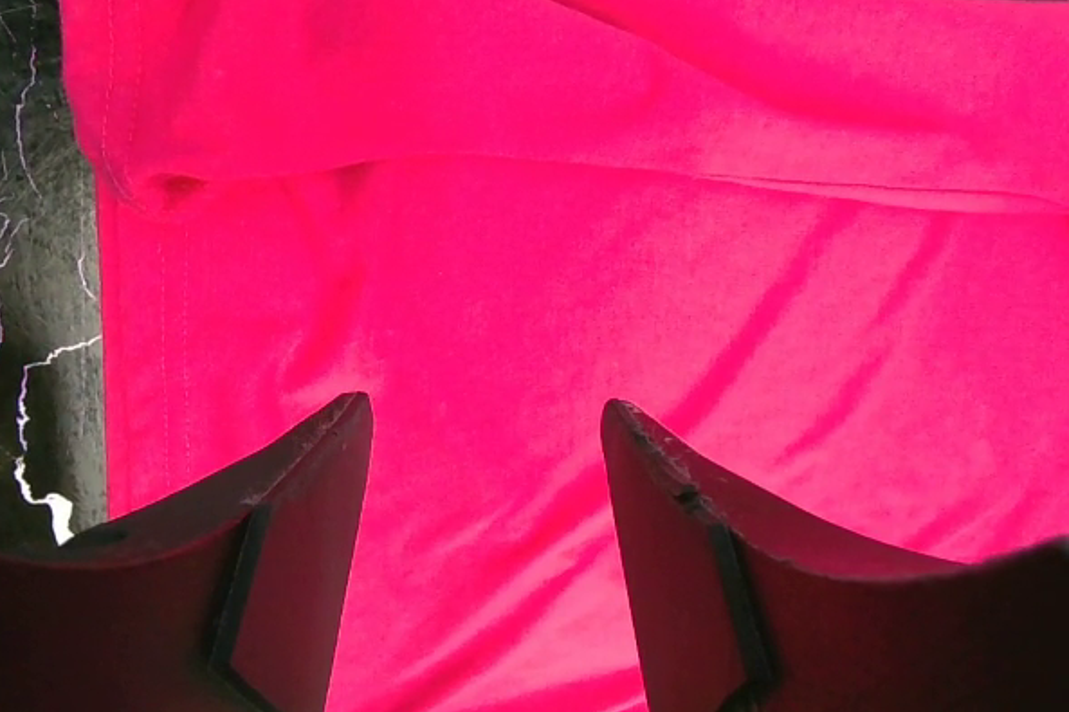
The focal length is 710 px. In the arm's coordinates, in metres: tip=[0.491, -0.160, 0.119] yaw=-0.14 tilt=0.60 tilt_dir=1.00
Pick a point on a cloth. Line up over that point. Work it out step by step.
Cloth: pixel (498, 195)
Where the gripper would land: (408, 285)
Offset right in the picture ≈ 0.031 m
Offset up in the picture ≈ 0.031 m
Picture right, in the arm's axes = (cos(yaw), sin(yaw)) = (cos(-0.14), sin(-0.14)) = (0.990, -0.140)
Picture up, in the arm's axes = (-sin(yaw), cos(yaw)) = (0.140, 0.990)
Move = offset right * picture right + offset up * picture up = 0.031 * (0.990, -0.140) + 0.031 * (0.140, 0.990) = (0.035, 0.026) m
Target = tip + move = (0.491, -0.160) + (0.035, 0.026) = (0.526, -0.134) m
Distance to move = sqrt(0.035^2 + 0.026^2) = 0.044 m
Lined up before moving (within 0.02 m)? 0.044 >= 0.02, so no
